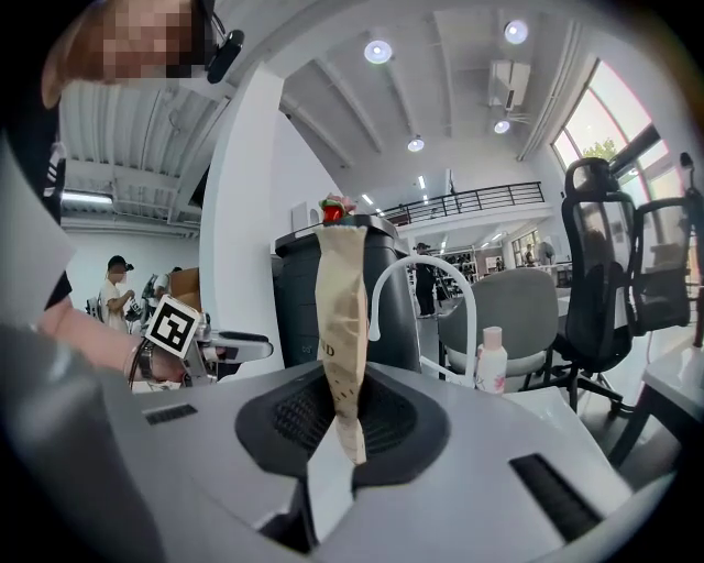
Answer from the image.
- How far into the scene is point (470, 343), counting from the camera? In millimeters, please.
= 236
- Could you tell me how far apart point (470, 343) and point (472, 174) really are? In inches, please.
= 261.4
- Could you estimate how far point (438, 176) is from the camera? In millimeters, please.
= 4925
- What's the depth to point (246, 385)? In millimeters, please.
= 62
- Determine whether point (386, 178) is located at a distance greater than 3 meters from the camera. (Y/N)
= Y
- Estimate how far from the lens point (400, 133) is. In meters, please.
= 4.221
